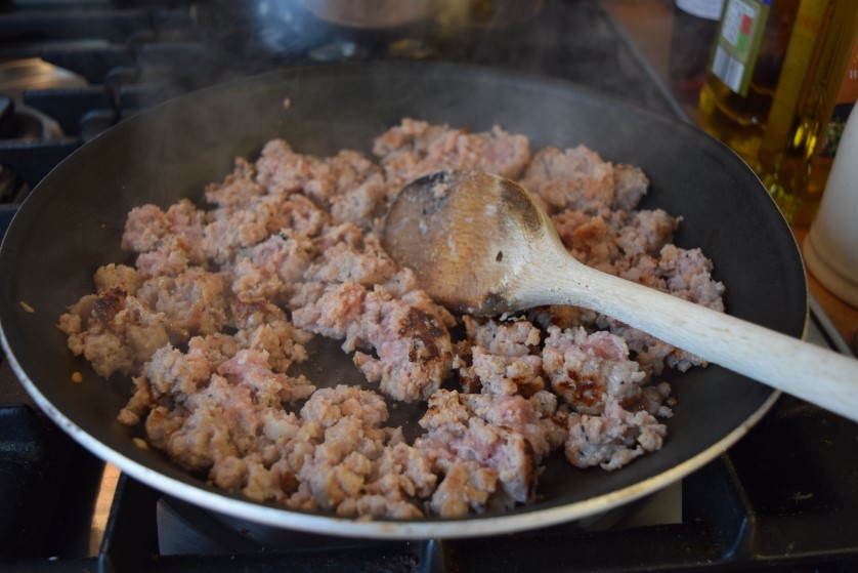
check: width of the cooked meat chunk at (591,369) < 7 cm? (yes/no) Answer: Yes
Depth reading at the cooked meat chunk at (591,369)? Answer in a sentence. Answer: The cooked meat chunk at (591,369) is at a depth of 36.1 cm.
